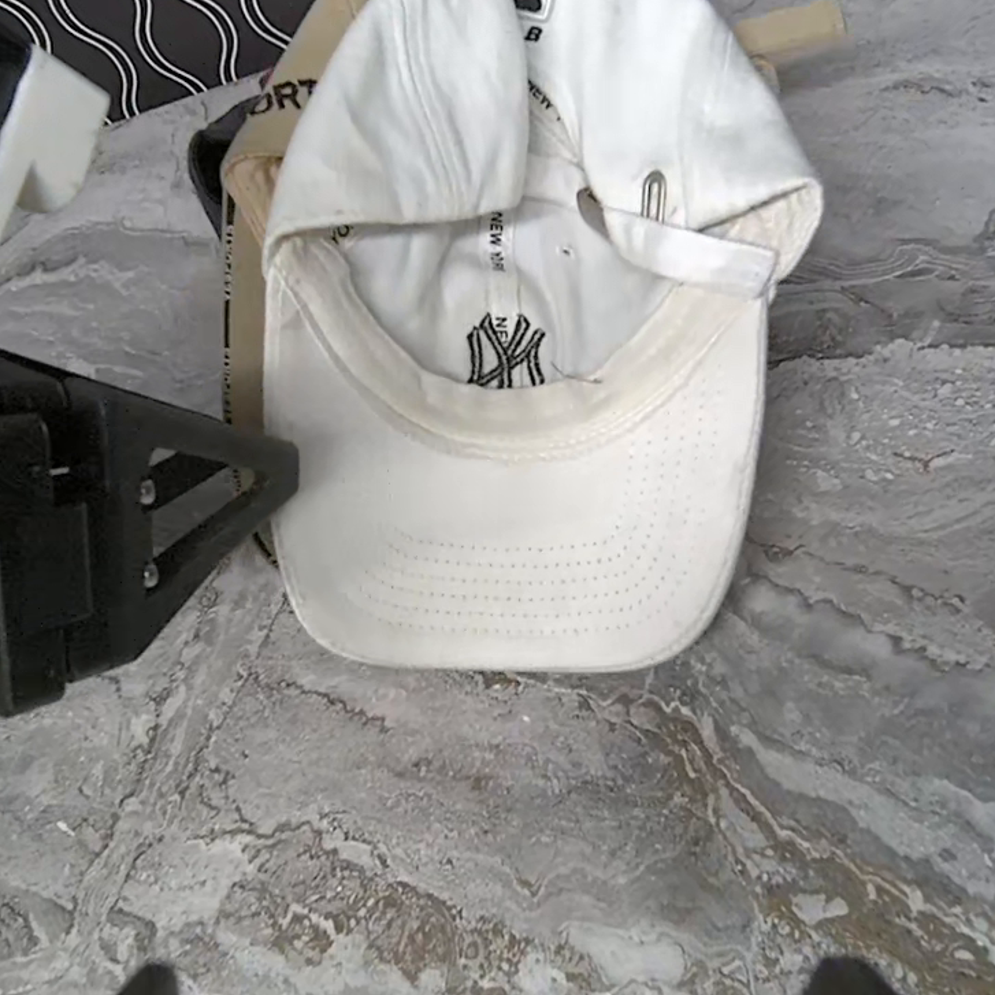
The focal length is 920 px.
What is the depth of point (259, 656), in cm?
40.8
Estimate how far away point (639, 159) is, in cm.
34.5
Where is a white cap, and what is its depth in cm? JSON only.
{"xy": [542, 193], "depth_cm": 35.7}
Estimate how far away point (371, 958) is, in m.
0.328
